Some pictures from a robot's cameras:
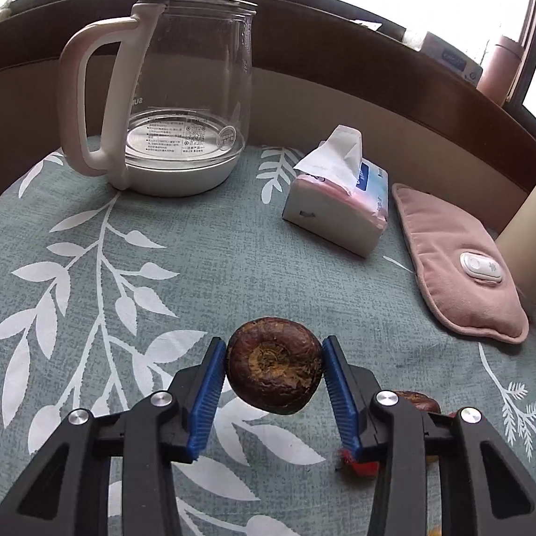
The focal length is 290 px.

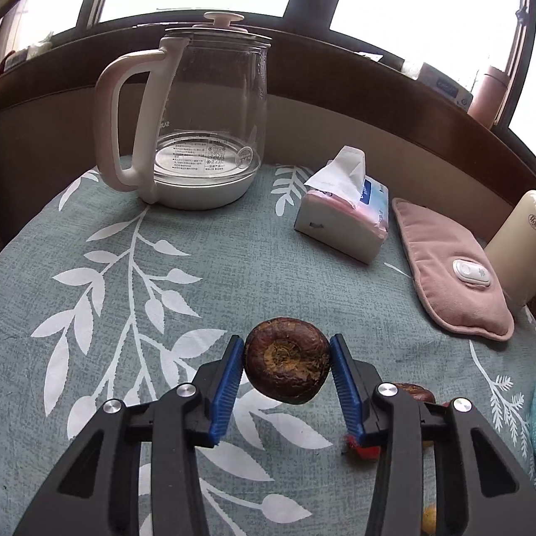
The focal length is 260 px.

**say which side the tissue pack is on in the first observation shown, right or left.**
right

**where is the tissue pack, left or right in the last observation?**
right

